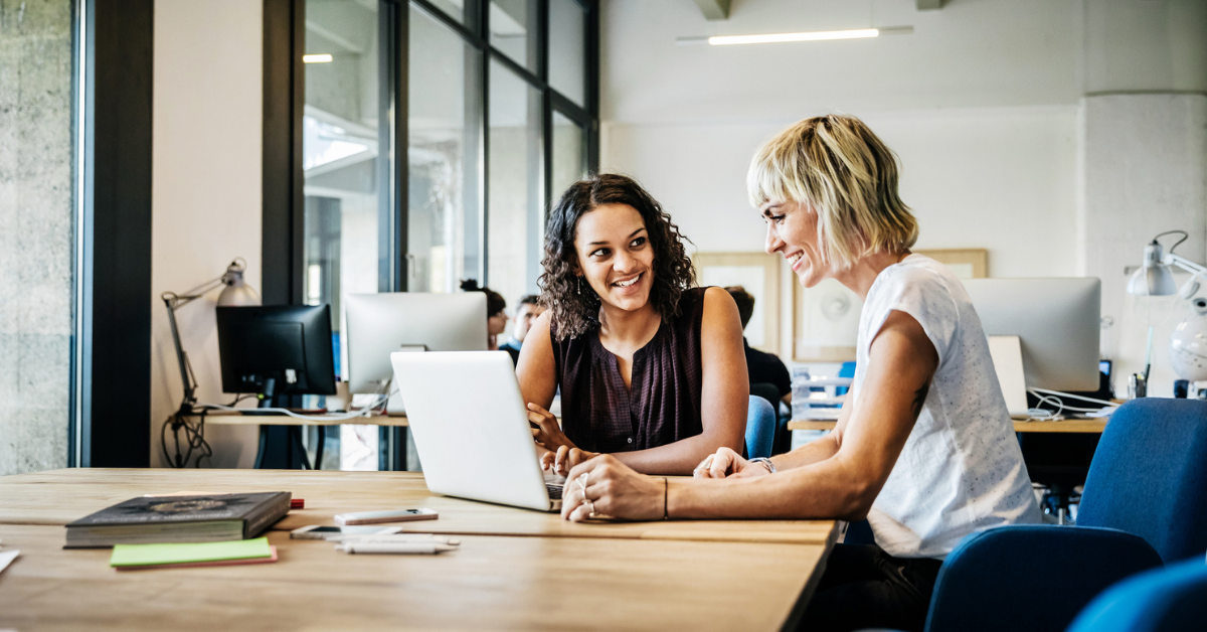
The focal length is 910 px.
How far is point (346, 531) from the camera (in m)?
1.209
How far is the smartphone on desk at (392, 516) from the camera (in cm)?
129.5
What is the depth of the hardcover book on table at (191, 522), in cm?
114.3
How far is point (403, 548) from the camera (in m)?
1.102
